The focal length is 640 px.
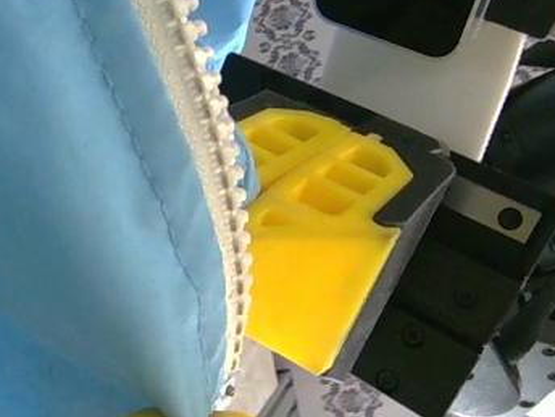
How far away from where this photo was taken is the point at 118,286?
78 millimetres

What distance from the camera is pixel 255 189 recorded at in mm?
125

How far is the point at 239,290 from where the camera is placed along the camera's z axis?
0.089m

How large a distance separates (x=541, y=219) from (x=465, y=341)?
0.124 ft

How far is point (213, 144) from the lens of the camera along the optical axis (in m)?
0.079

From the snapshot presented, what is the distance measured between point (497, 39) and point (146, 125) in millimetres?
128

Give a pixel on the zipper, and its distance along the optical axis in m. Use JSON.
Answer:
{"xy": [204, 146], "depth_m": 0.077}

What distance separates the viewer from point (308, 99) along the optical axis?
183 millimetres

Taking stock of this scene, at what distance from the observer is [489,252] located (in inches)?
7.06

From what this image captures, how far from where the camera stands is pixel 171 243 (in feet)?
0.255

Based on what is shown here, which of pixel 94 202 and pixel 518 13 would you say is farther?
pixel 518 13

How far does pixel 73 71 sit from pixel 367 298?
78 mm

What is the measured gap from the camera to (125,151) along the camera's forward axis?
2.95 inches

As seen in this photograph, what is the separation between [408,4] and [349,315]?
8.6cm

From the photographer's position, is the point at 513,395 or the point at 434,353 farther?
the point at 513,395

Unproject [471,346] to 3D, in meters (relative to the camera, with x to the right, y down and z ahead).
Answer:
(0.051, 0.037, 0.177)

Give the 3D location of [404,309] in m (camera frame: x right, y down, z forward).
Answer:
(0.034, 0.028, 0.181)

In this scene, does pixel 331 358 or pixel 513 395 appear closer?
pixel 331 358
